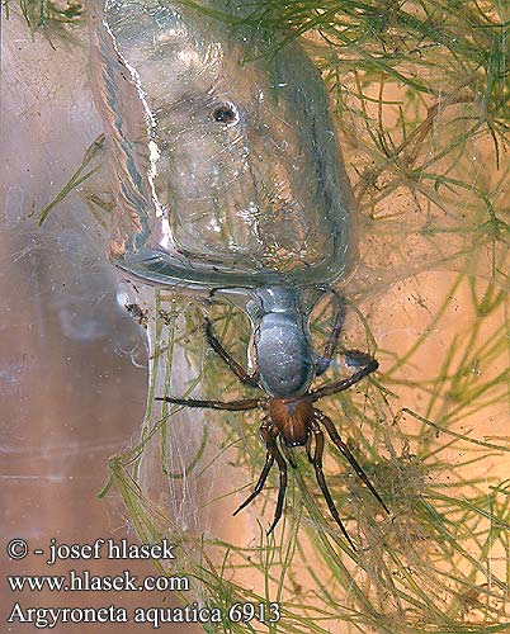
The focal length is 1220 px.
[request] Any idea how far the spider @ (291, 391) is from point (281, 261) (cm)? Tell me briefly.
[reply] About 1.1 cm, straight-line.
[request] Any idea how far point (430, 519) is from point (352, 46) (cm)? Tell me briefly.
[reply] About 3.9 cm, straight-line.
[request] Depth to the spider @ (291, 391), please. I need it in cm. Tell me briefly.
[reply] That's 9.8 cm.
